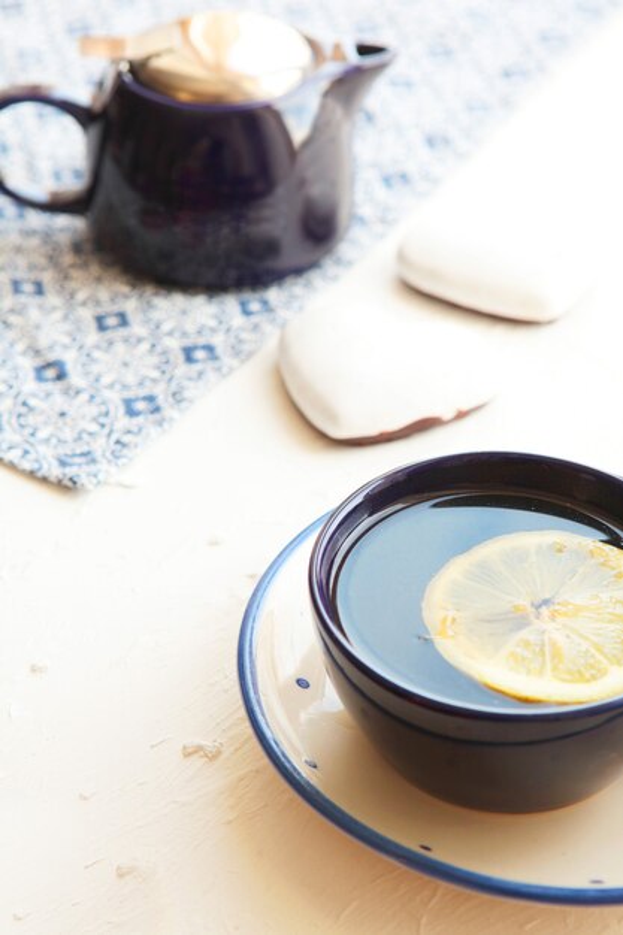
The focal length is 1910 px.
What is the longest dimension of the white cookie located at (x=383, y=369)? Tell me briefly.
0.083 m end to end.

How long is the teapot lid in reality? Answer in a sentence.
It's 0.097 m long.

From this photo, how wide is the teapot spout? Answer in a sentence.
My estimate is 0.028 m.

